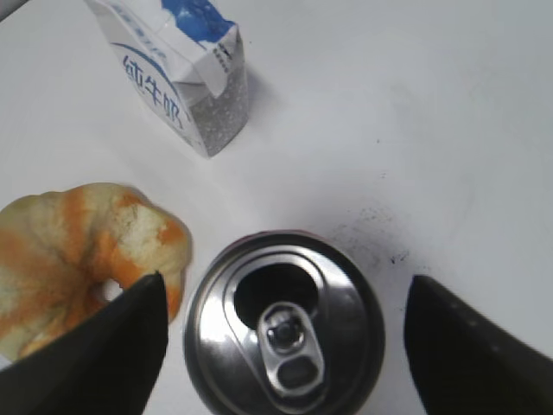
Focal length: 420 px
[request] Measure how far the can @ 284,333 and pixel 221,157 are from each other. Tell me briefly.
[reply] A string stretched from the can @ 284,333 to pixel 221,157 would measure 18.3 centimeters.
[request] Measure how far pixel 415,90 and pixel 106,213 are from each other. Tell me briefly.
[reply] A string stretched from pixel 415,90 to pixel 106,213 would measure 21.4 centimeters.
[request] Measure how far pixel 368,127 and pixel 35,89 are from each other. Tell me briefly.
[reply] A string stretched from pixel 368,127 to pixel 35,89 would measure 22.2 centimeters.
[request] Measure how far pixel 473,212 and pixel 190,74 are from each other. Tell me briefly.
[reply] A string stretched from pixel 473,212 to pixel 190,74 would measure 19.9 centimeters.
